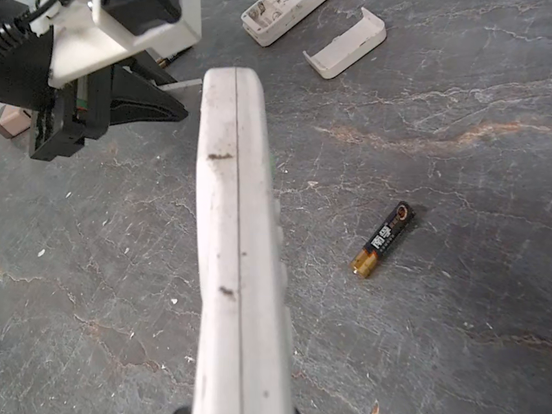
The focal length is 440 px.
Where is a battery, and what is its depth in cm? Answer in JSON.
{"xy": [381, 242], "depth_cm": 22.2}
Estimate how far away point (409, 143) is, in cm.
25.9
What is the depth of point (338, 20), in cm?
36.2
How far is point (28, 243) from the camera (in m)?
0.41
